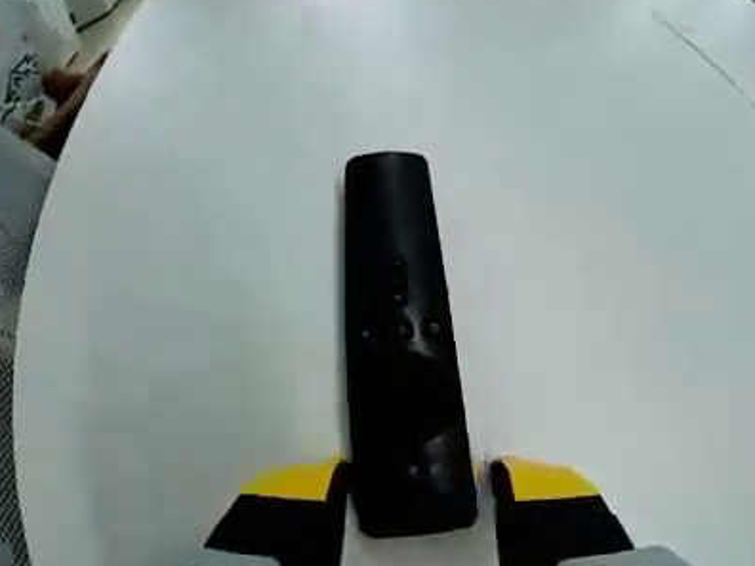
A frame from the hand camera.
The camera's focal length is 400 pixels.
Is the slim black remote's width bigger than 0.6 inches?
yes
At what distance from the camera does the white table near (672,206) appear (inches)?
7.2
Distance, the slim black remote near (395,332) to the white table (inches)?
6.4
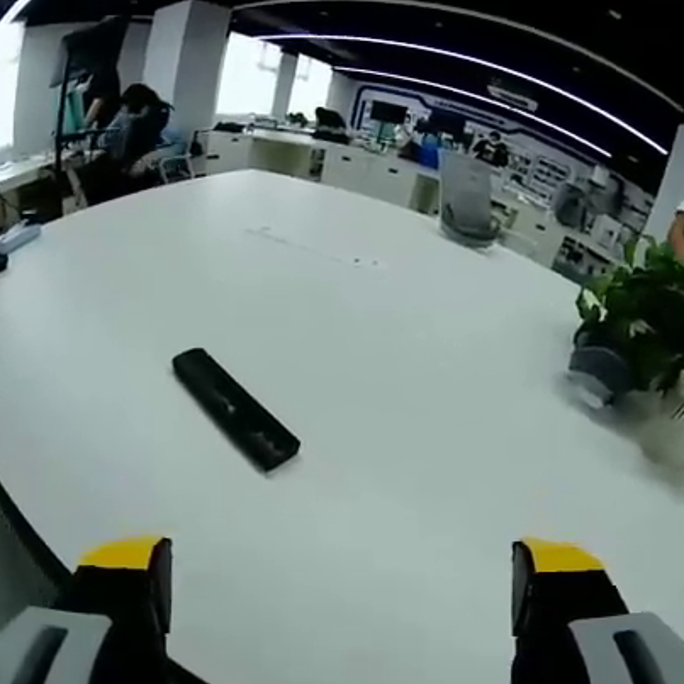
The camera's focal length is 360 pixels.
Is the remote control's width bigger than 3 inches?
no
At what distance from the camera does the white table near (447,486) appear (inches)?
11.6
Distance, the white table to the remote control near (236,408) (inches)?
7.6
